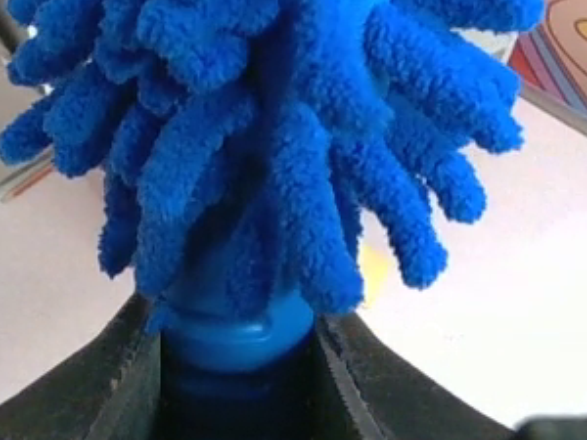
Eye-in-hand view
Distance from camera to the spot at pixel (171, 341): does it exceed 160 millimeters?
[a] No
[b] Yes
a
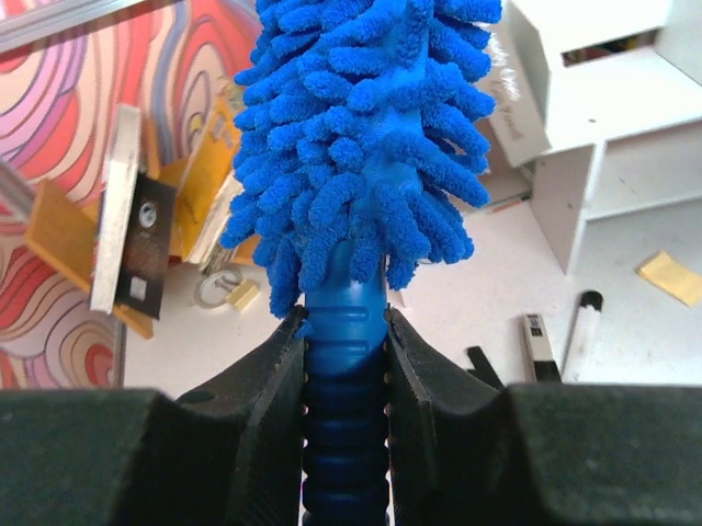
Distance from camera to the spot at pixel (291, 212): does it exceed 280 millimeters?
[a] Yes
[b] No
b
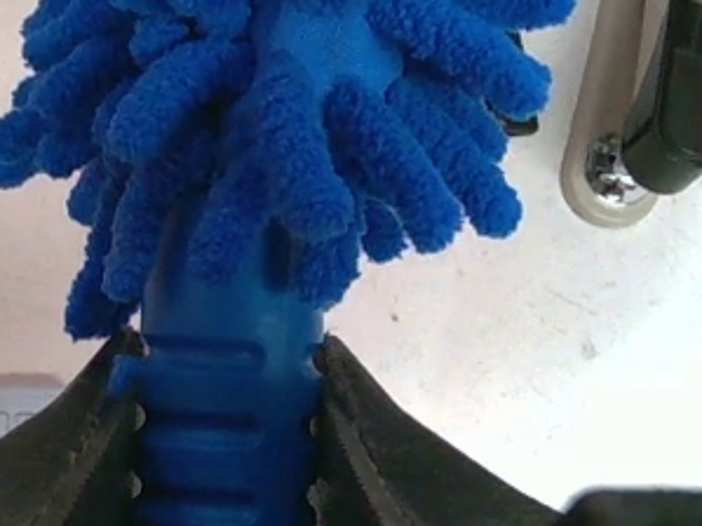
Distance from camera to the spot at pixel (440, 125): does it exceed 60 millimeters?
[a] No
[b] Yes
b
